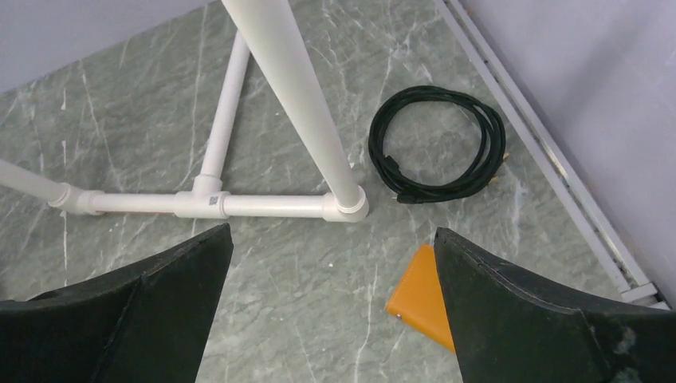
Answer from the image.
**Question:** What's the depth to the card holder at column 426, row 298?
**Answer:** 14 inches.

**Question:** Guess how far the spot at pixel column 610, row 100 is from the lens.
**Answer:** 13 inches.

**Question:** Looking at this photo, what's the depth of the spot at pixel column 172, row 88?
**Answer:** 21 inches.

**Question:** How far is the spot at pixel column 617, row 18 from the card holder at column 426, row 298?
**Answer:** 12 inches.

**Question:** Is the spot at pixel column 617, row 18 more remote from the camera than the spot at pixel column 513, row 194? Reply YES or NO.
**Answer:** NO.

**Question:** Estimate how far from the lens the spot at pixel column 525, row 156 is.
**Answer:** 15 inches.

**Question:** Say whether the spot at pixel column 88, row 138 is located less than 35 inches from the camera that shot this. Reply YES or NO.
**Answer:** YES.

